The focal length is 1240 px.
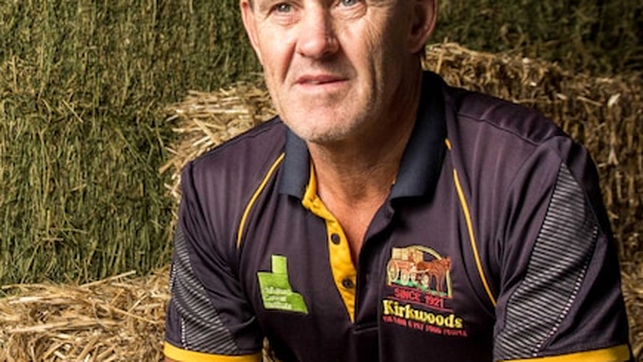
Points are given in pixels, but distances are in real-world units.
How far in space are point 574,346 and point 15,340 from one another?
126 centimetres

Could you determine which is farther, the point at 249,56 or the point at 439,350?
the point at 249,56

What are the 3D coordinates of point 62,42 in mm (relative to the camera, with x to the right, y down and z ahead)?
(-681, -366, 3237)

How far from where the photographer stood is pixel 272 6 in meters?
1.99

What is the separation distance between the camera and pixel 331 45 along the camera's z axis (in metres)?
1.93

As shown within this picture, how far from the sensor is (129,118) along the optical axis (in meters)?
3.31

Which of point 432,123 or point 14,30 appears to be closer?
point 432,123

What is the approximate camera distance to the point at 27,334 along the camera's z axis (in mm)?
2553

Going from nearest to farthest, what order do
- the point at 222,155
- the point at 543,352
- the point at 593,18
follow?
the point at 543,352 → the point at 222,155 → the point at 593,18

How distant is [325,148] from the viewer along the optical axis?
202 centimetres

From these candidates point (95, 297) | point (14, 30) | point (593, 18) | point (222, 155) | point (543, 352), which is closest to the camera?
point (543, 352)

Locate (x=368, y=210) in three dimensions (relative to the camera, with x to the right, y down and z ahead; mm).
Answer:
(76, 48, 2015)

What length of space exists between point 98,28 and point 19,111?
13.9 inches

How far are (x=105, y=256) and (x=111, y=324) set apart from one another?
73 cm

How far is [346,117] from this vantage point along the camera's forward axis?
6.39ft

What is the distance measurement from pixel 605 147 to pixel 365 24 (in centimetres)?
208

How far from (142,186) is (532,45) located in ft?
5.08

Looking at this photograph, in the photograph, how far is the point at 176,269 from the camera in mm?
2166

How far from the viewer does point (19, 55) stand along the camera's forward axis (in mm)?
3196

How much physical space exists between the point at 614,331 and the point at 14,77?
184 centimetres

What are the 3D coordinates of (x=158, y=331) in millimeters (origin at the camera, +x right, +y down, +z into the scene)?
(-325, 302, 2469)

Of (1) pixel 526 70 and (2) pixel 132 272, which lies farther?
(1) pixel 526 70

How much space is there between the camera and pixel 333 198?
2.04 metres
